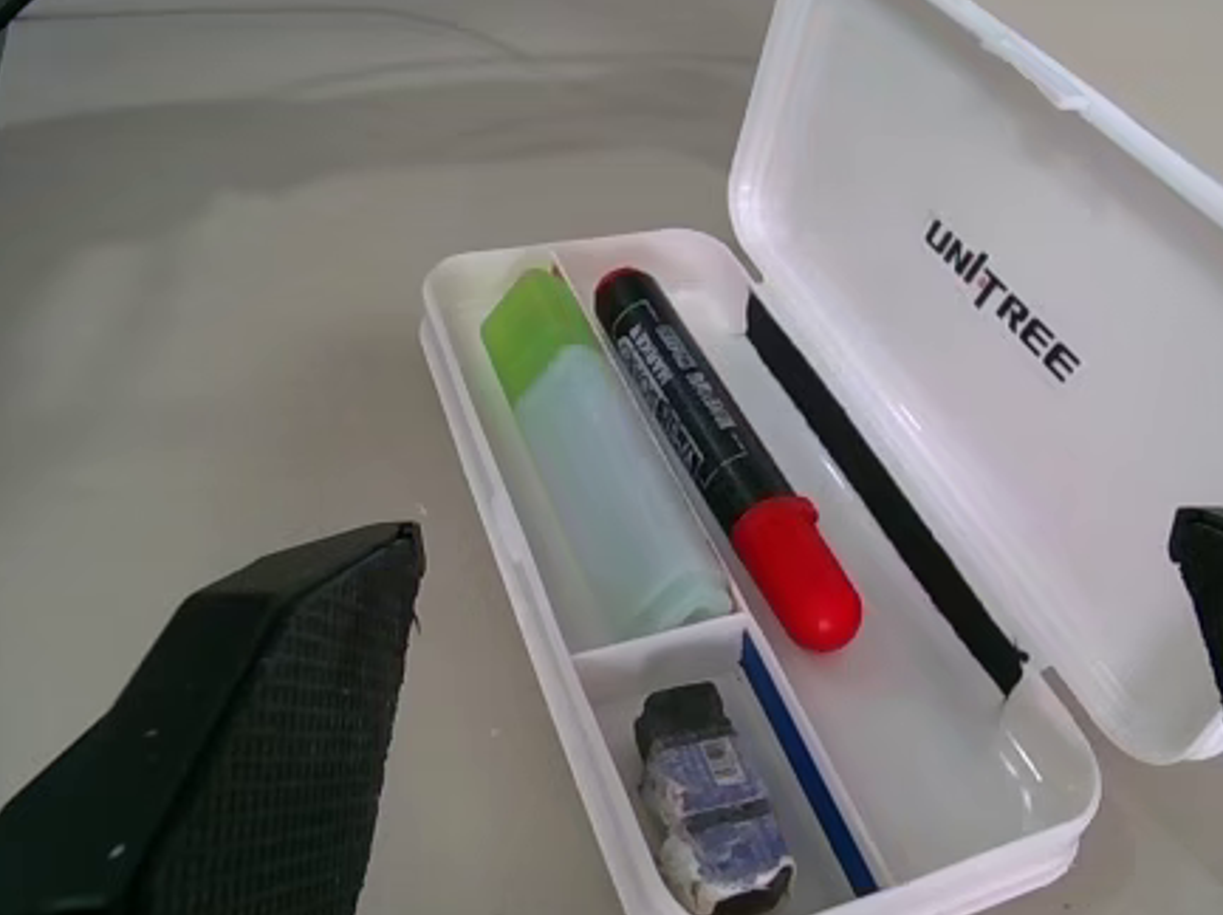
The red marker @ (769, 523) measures 0.016m across.
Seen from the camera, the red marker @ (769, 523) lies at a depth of 0.232m.
